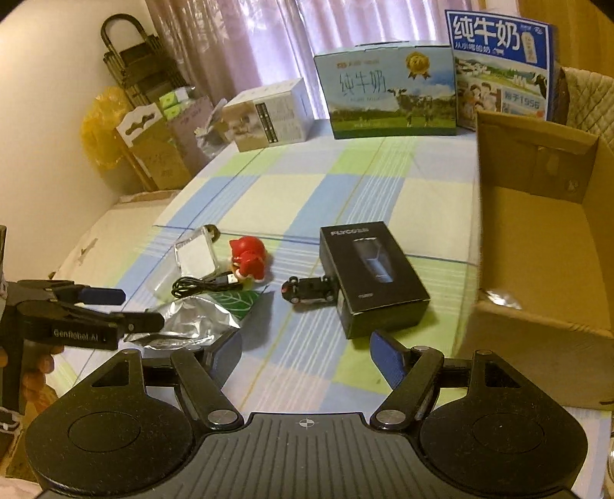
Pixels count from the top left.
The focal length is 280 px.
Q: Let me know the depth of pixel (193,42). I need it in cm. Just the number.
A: 132.4
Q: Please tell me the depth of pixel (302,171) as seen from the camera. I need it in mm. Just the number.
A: 542
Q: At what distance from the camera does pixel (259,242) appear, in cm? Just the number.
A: 38.3
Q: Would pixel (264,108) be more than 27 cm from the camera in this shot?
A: Yes
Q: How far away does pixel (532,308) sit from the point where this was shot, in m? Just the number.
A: 0.242
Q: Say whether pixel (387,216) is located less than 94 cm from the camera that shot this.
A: Yes
